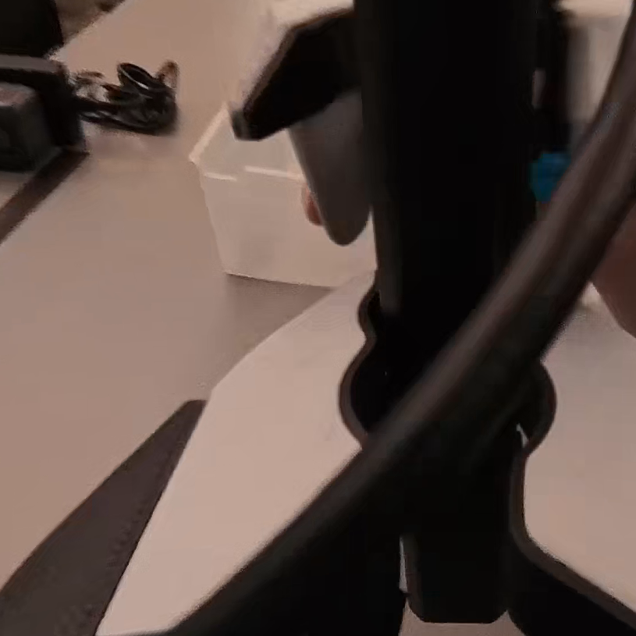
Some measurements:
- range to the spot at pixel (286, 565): 5.3 cm
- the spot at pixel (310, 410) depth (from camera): 9.3 cm
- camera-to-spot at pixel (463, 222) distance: 9.0 cm
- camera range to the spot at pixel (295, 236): 46.5 cm
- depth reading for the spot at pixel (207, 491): 8.3 cm
